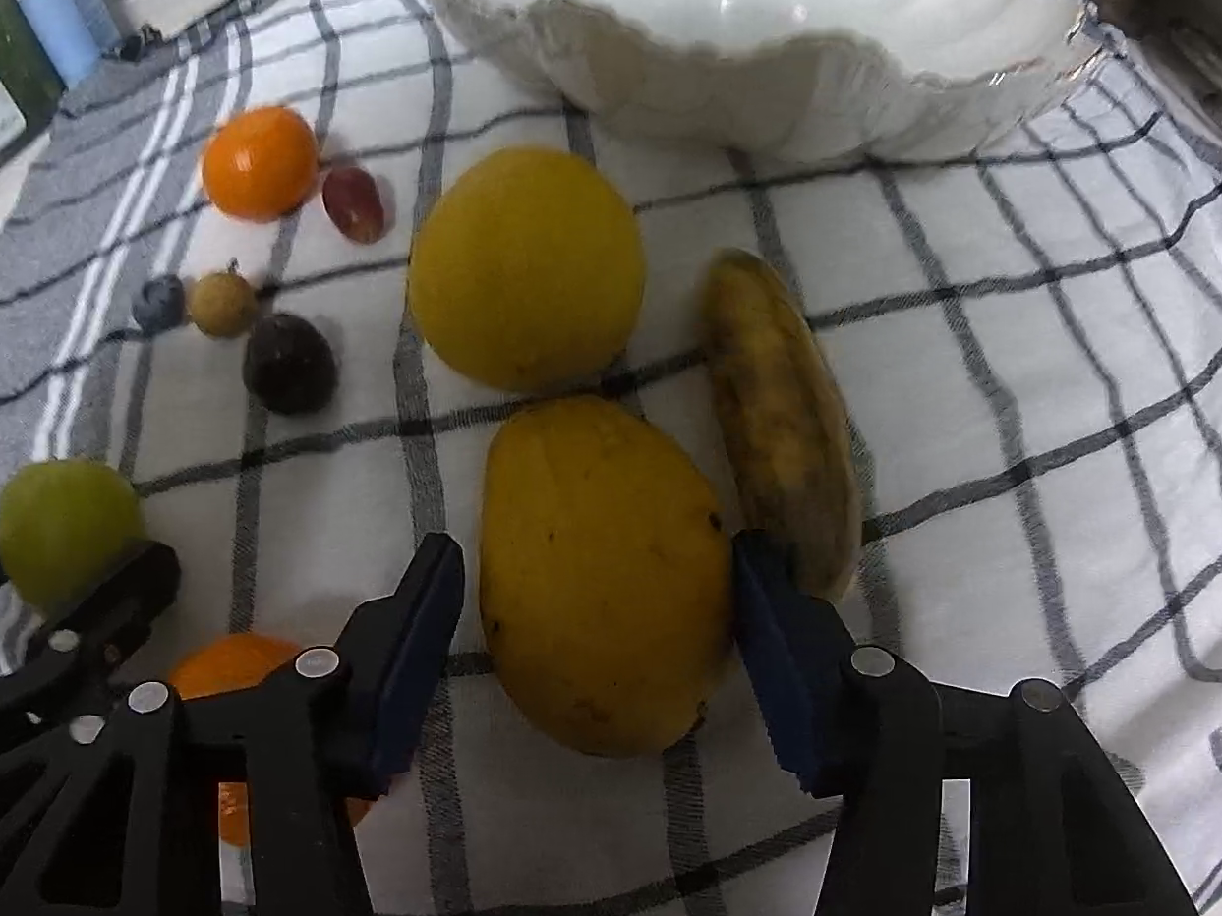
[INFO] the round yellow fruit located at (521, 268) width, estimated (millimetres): 53
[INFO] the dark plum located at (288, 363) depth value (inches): 5.6
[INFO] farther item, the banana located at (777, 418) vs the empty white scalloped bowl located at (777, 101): empty white scalloped bowl
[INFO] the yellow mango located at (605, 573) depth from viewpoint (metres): 0.096
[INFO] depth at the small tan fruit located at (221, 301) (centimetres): 16.0
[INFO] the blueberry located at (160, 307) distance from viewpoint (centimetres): 16.9
